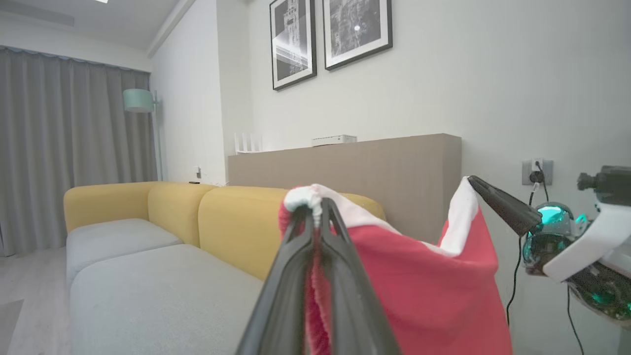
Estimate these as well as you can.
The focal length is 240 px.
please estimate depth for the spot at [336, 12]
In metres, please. 1.38 metres
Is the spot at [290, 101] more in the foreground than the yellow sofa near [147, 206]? yes
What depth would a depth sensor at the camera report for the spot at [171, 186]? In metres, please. 2.01 metres
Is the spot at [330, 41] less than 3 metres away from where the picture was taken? yes
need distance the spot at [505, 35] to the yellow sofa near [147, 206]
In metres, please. 2.92 metres
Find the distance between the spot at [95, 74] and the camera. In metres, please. 2.73 metres
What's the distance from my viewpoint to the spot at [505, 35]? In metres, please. 0.88 metres
